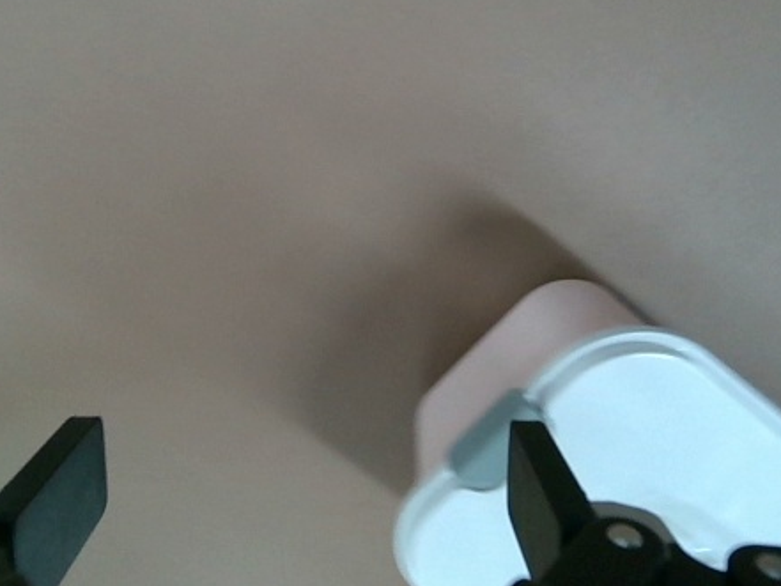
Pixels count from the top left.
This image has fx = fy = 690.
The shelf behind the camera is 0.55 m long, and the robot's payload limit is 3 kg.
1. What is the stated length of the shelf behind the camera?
0.55 m
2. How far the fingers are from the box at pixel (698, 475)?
0.348 metres
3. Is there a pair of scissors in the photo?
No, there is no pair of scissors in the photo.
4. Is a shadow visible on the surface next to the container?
Yes, a shadow is visible on the surface next to the container.
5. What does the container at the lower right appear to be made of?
The container appears to be made of plastic.
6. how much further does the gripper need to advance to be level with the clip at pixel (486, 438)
0.231 metres
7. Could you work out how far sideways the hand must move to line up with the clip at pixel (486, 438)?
right: 0.091 metres
